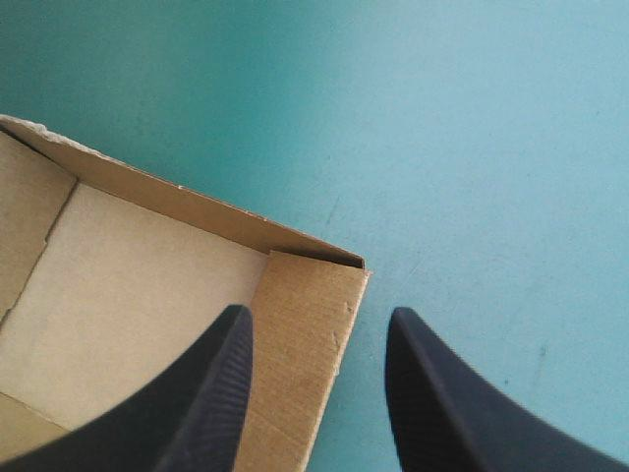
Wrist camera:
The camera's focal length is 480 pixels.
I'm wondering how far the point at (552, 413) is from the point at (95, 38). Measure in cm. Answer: 50.7
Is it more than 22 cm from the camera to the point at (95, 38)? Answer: yes
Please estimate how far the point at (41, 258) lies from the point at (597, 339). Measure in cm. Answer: 45.2
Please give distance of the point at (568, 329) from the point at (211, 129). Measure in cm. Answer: 34.1
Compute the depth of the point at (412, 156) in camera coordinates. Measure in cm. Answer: 42.7
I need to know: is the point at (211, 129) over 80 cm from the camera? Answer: no
